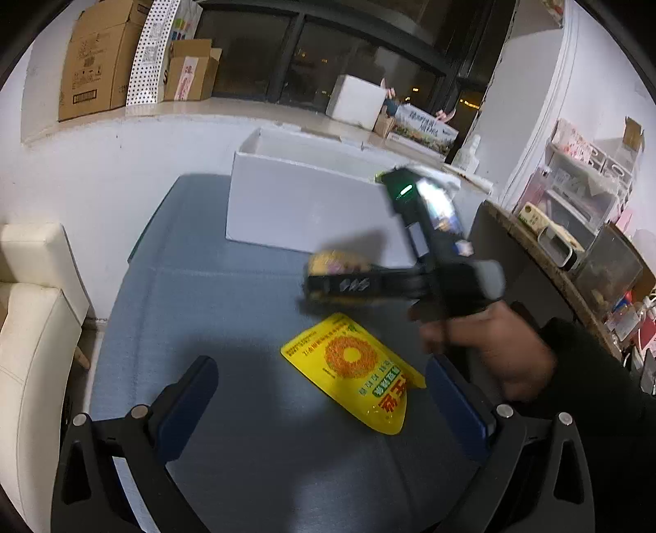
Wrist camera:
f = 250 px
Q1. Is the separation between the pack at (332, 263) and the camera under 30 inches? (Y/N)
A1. Y

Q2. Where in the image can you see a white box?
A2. (304, 209)

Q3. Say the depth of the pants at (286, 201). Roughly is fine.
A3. not found

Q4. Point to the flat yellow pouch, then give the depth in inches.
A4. (361, 373), 8 inches

